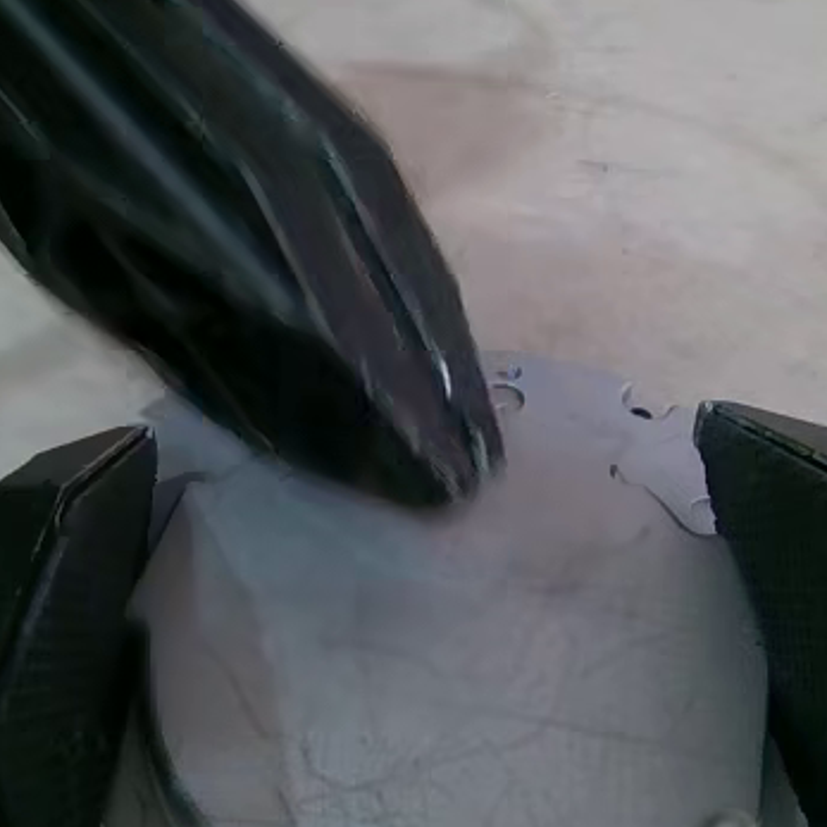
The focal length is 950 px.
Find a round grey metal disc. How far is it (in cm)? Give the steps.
Location: (463, 732)
Opposite edges: (154, 694), (754, 637)
Apparent span = √((754 − 154)² + (694 − 637)²) = 603 px
Physical span ≈ 5.5 cm
Depth = focal length × physical span / apparent span = 950 × 5.5 / 603 = 8.7 cm
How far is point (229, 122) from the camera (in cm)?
8.7
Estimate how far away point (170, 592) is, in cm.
9.0
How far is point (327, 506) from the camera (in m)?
0.097
